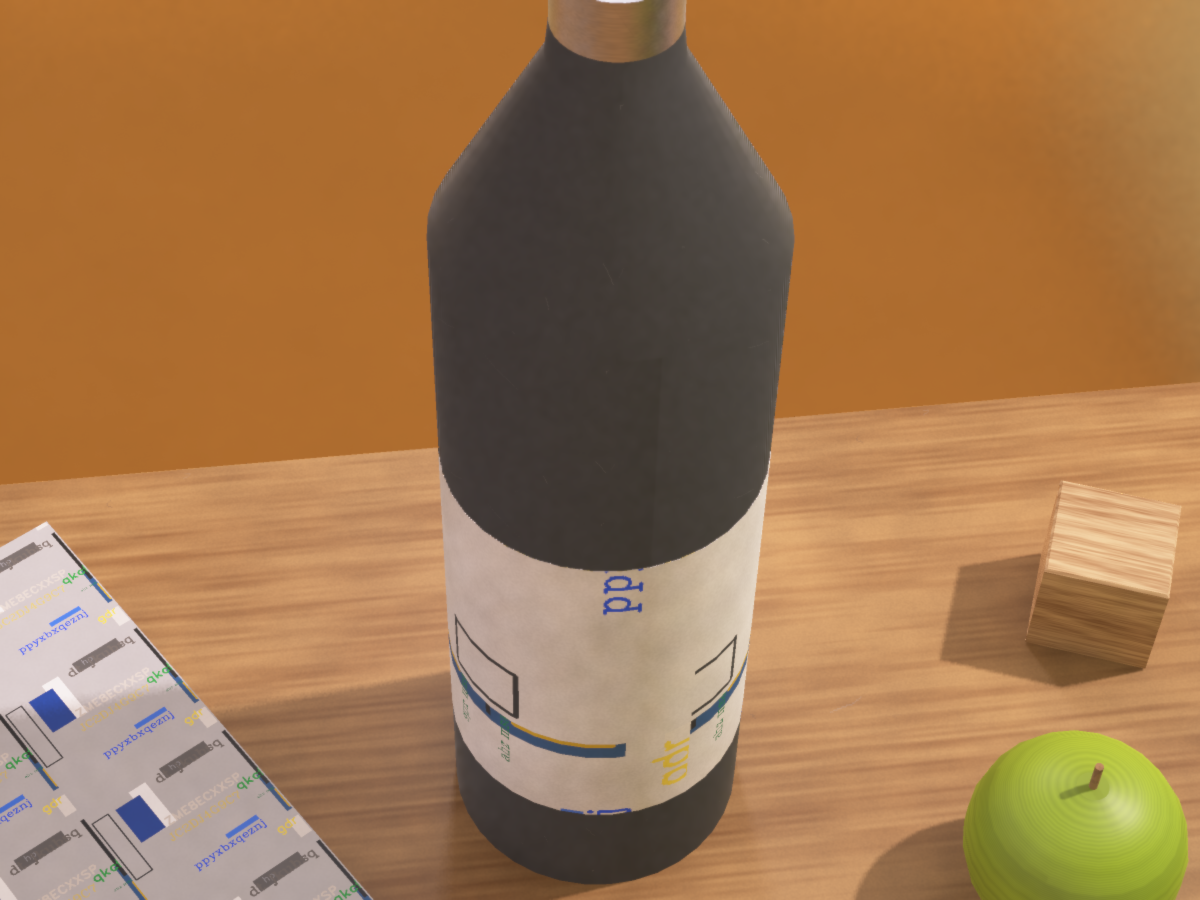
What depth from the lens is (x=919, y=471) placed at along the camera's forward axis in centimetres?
80.1

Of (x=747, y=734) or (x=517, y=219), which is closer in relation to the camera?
(x=517, y=219)

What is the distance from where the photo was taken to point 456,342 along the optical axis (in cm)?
53.8

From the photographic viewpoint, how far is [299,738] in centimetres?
72.3

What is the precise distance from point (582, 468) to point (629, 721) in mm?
108

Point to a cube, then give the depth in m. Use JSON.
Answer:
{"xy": [1104, 574], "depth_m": 0.722}

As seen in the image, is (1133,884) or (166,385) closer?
(1133,884)

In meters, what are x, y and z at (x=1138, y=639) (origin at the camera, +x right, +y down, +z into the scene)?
(0.174, 0.061, 0.736)

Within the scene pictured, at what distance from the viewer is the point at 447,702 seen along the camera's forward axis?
73.3 centimetres

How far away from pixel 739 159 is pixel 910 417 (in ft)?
1.028

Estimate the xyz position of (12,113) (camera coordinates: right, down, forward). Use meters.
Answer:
(-0.269, -0.154, 1.042)

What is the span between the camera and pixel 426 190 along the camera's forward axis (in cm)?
111.0

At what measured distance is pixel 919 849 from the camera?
70.1cm

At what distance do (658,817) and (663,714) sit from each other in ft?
0.177

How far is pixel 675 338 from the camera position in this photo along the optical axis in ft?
1.691

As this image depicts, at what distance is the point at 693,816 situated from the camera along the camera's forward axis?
0.682 meters

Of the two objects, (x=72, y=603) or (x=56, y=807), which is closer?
(x=56, y=807)

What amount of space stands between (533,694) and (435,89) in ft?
1.654
